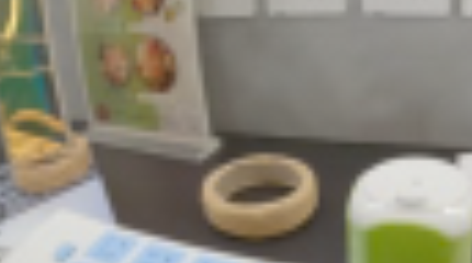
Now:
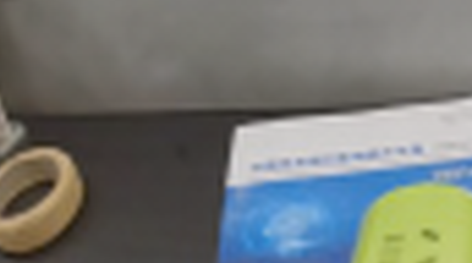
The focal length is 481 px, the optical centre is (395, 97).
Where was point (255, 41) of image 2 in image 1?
[470, 89]
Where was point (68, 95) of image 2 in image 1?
[274, 119]
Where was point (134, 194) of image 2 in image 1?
hidden
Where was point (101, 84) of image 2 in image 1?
[315, 112]
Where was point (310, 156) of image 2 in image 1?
out of view
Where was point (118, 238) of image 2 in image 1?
hidden
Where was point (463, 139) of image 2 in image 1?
out of view
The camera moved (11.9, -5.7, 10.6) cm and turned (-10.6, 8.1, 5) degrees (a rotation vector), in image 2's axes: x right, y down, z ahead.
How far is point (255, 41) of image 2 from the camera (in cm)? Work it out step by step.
In image 1: (470, 89)
Lens distortion: too large to triangulate
Estimated depth ~ 38.4 cm
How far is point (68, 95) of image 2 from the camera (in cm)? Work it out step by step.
In image 1: (274, 119)
Lens distortion: too large to triangulate
Estimated depth ~ 40.8 cm
